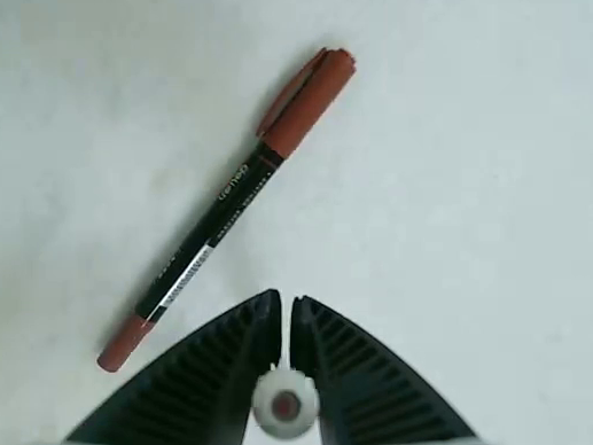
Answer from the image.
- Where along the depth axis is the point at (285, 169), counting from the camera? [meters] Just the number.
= 0.200
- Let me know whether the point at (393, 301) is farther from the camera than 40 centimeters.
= No.
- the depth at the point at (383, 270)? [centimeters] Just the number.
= 22.2
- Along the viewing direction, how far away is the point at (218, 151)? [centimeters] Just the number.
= 19.2
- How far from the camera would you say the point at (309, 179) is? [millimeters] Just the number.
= 203
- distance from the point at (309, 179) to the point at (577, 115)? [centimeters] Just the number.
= 12.0
